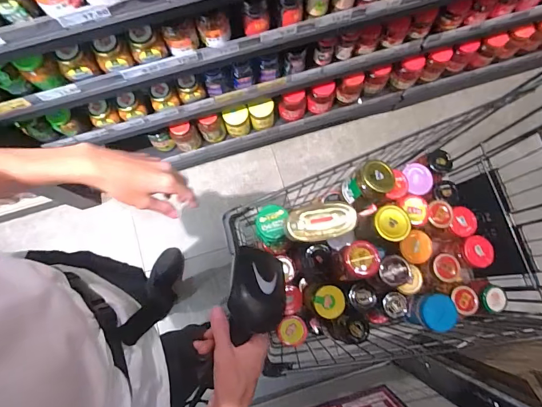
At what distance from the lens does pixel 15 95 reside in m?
0.840

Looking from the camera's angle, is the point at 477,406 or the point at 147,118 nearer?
the point at 477,406

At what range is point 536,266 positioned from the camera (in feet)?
2.252

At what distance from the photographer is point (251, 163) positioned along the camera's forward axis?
147.5 centimetres

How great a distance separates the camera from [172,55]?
0.856 metres

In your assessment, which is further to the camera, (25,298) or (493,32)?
(493,32)

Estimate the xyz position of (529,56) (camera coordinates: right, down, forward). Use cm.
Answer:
(93.8, -53.4, 130.8)

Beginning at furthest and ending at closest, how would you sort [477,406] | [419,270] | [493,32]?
[493,32]
[419,270]
[477,406]

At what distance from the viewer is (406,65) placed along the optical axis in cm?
120.2

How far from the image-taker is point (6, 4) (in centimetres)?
61.4

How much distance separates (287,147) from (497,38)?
80.9cm

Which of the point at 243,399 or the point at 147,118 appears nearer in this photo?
the point at 243,399

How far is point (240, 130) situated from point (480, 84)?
0.950m

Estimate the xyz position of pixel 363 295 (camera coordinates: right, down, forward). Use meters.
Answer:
(0.187, 0.186, 0.731)

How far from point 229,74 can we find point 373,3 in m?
0.411

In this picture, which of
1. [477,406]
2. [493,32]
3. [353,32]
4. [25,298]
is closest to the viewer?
[25,298]

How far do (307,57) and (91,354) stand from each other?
37.58 inches

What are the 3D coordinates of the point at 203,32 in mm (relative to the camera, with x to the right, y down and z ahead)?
(-154, -392, 826)

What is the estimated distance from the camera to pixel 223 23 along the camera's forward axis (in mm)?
816

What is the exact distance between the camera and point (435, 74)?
127.5cm

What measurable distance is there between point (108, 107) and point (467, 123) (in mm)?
911

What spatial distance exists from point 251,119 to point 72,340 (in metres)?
0.988

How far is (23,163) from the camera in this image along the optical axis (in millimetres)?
382
